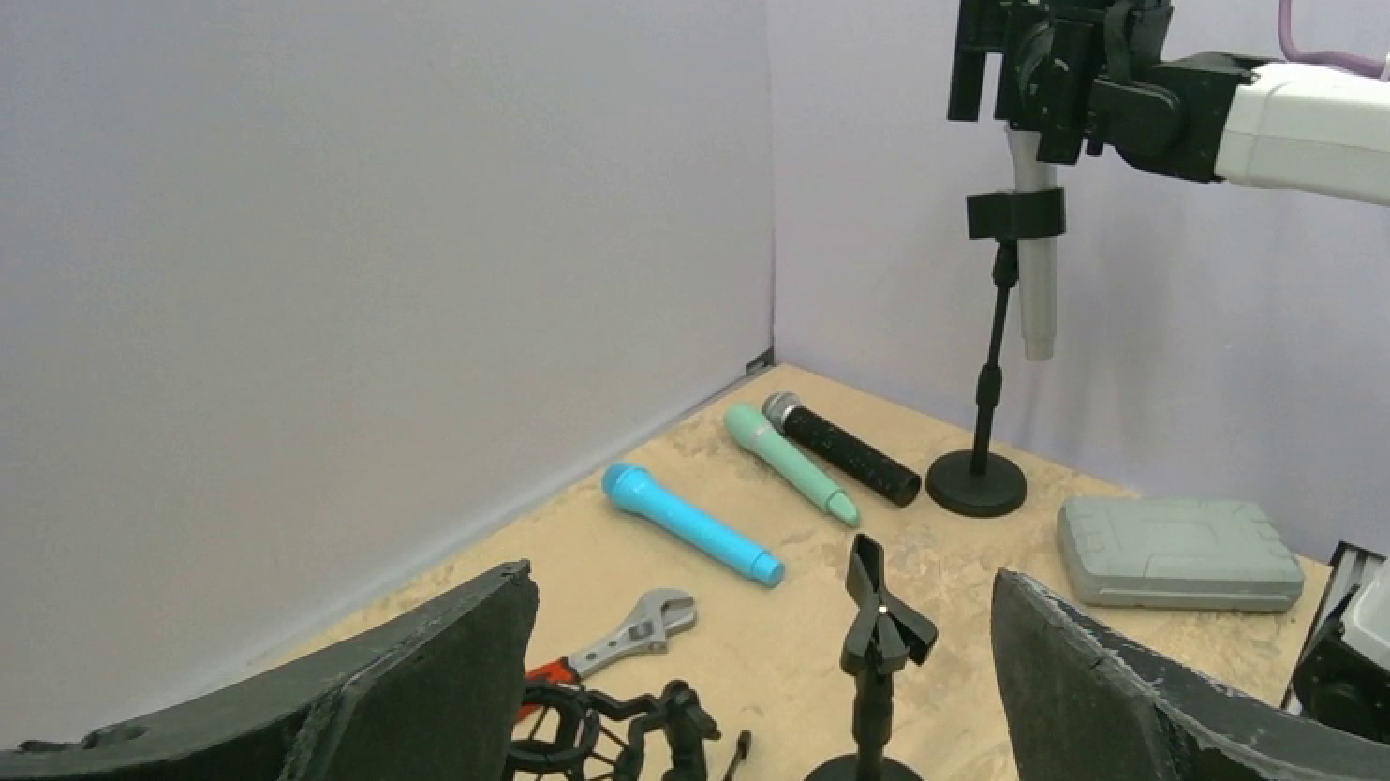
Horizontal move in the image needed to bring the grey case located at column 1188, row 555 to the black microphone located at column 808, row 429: left.
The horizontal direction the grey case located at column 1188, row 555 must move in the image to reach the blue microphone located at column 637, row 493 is left.
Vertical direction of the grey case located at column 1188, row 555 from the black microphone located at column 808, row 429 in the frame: down
